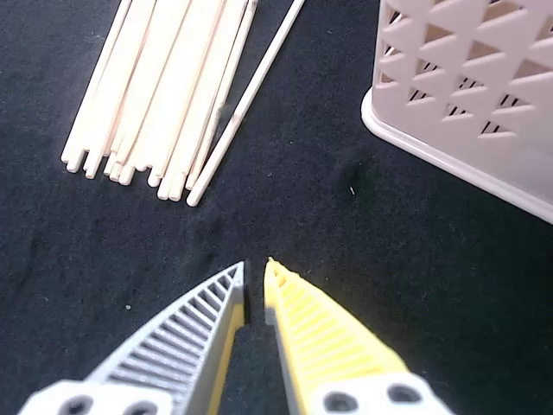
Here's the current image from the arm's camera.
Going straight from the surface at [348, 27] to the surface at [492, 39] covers 11 centimetres.
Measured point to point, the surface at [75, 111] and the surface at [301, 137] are 13 centimetres apart.
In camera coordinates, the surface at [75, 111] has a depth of 22 centimetres.
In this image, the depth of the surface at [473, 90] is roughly 14 centimetres.
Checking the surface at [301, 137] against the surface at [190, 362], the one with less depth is the surface at [190, 362].
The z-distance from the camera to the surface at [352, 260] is 17 centimetres.
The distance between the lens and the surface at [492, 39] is 12 centimetres.
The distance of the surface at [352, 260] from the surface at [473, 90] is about 8 centimetres.
